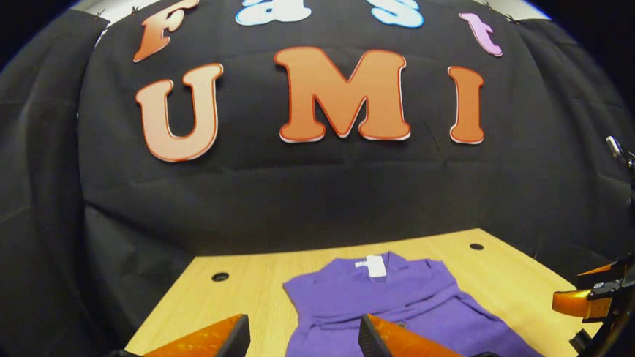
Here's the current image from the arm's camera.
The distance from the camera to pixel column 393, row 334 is 4 in.
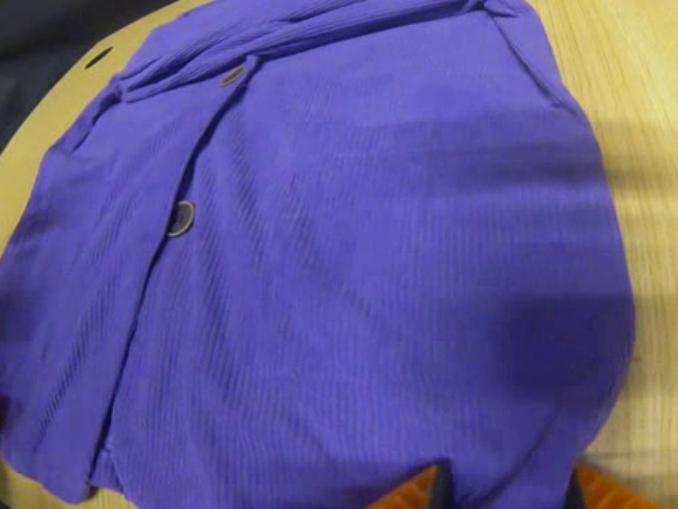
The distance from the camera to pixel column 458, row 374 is 5 in.
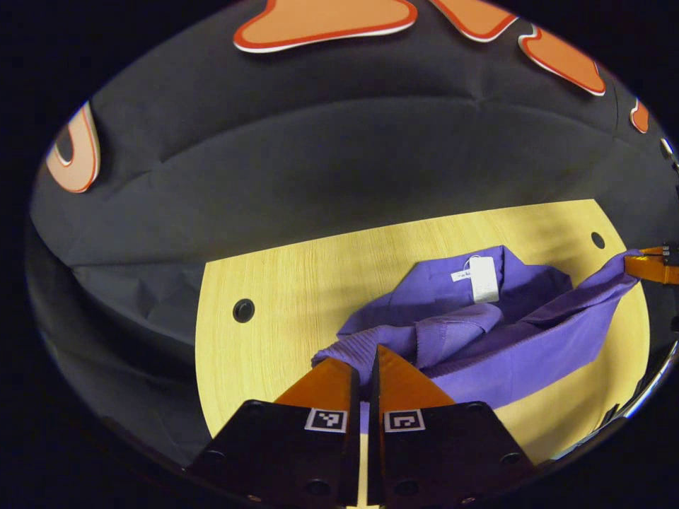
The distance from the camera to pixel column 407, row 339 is 6 in.
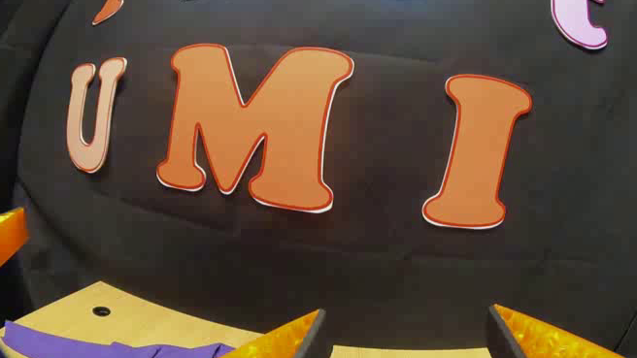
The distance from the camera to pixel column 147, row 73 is 22 in.
